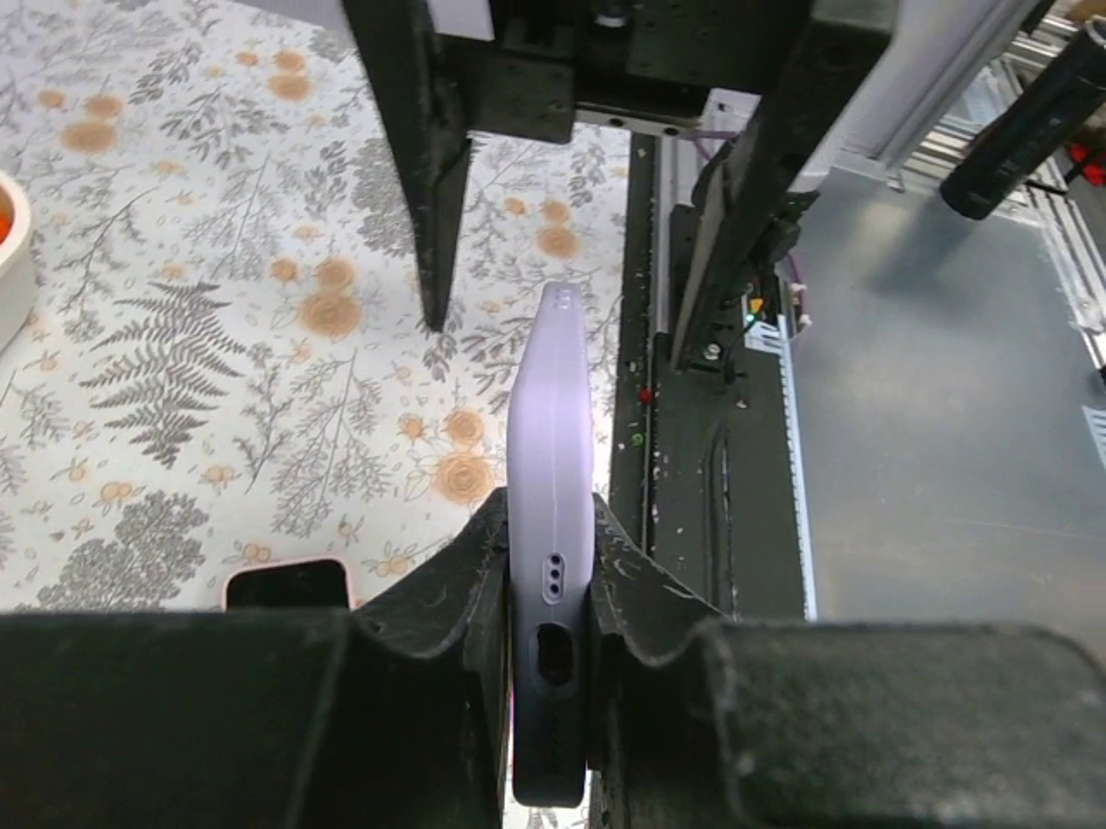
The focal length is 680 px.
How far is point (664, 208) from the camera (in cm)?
68.8
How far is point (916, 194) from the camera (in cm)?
81.4
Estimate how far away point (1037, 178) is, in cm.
90.7
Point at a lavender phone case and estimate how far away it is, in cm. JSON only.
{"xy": [550, 451], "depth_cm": 9.6}
